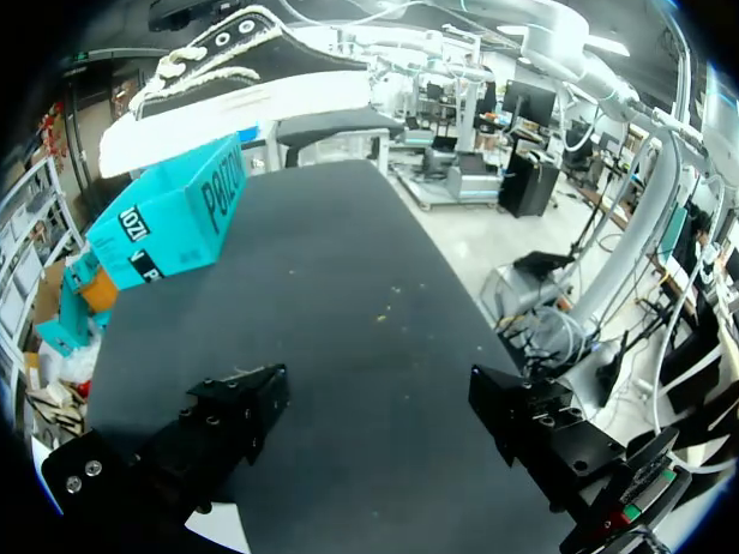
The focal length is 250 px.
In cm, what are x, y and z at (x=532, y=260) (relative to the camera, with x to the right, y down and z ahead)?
(67.7, -7.1, 90.5)

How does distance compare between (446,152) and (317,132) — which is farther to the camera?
(446,152)

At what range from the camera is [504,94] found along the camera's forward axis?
1.658m

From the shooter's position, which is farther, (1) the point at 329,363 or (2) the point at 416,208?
(2) the point at 416,208

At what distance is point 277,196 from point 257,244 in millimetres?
194

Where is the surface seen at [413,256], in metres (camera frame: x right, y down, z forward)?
(0.073, -0.035, 0.420)

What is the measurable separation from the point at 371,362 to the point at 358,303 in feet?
0.294

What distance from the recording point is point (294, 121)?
1411 millimetres

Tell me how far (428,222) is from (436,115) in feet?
8.679

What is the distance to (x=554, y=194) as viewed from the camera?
8.041 feet

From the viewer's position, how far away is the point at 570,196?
2551 millimetres

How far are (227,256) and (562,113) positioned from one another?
5.210 metres

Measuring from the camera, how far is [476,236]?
1.699 meters

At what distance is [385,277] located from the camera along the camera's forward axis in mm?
383

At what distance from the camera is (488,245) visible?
1.636 meters

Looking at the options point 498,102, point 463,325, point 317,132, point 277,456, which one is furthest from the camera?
point 498,102

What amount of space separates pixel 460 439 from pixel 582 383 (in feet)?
2.674

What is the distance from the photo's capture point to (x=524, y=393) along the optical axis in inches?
2.71

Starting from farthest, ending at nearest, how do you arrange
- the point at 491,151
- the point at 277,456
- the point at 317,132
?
the point at 491,151 → the point at 317,132 → the point at 277,456

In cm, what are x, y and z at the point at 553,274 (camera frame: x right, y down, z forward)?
(88.6, -1.9, 99.4)

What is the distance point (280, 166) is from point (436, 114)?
3.079 m

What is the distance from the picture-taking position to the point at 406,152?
2.949 meters

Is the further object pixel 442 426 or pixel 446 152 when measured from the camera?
pixel 446 152
